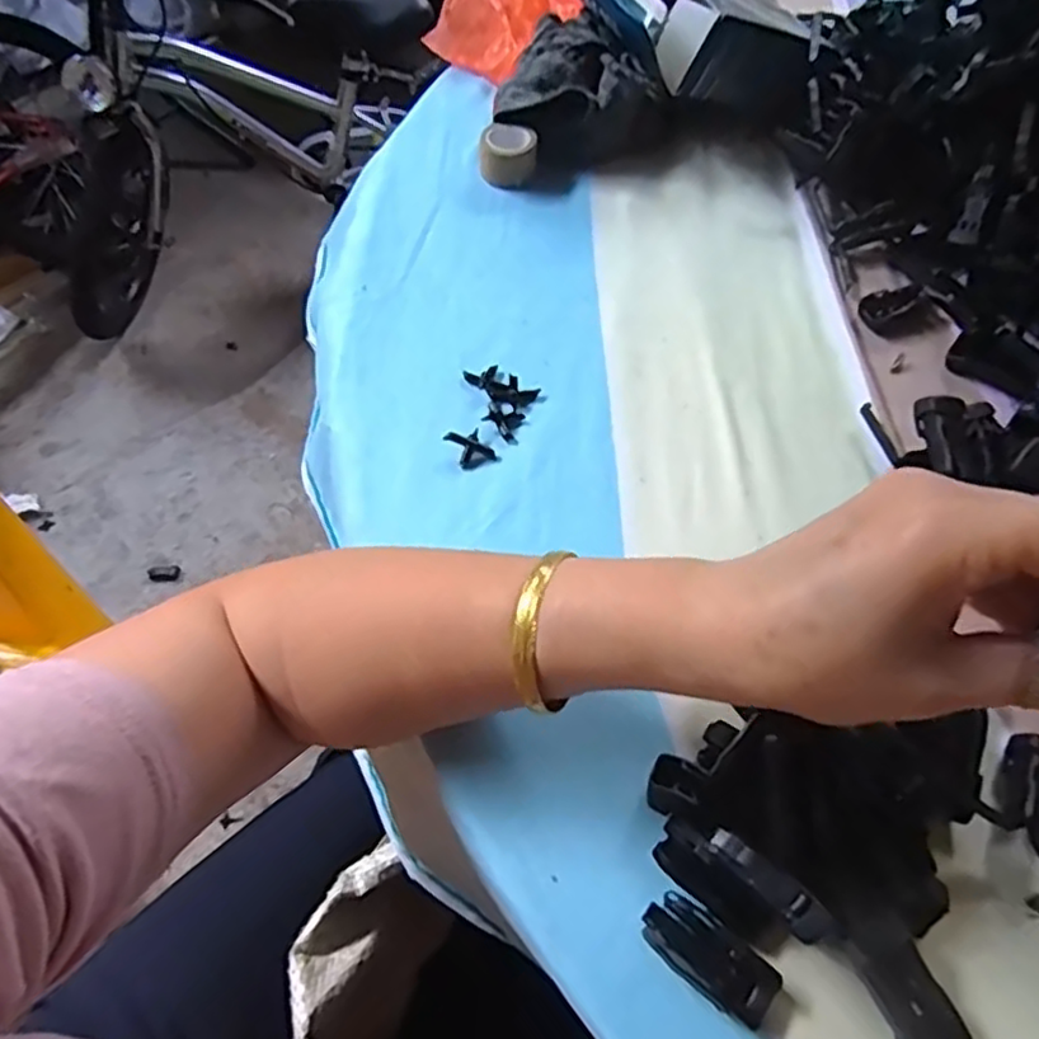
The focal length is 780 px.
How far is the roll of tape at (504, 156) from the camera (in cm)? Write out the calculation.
Opposite edges: (507, 124), (507, 189)
Physical size ~ 4.3 cm
Size in pixels = 189 - 124 = 65 px
Depth = focal length * physical size / size in pixels = 780 * 4.3 / 65 = 51.6 cm
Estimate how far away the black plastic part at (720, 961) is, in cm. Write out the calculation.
Opposite edges: (650, 904), (768, 1008)
Physical size ~ 5.5 cm
Size in pixels = sqrt((768 - 650)**2 + (1008 - 904)**2) = 157 px
Depth = focal length * physical size / size in pixels = 780 * 5.5 / 157 = 27.3 cm
